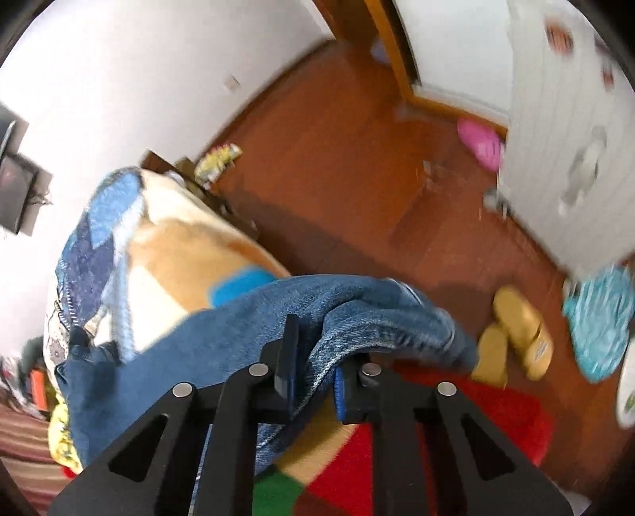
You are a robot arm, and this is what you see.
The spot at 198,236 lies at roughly 10.1 in from the camera.
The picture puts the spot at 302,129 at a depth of 41.2 in.
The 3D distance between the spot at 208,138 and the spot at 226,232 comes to 54.3 in.
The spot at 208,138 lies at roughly 51.9 in from the camera.
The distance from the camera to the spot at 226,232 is 12.0 in.
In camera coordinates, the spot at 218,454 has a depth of 1.6 in.
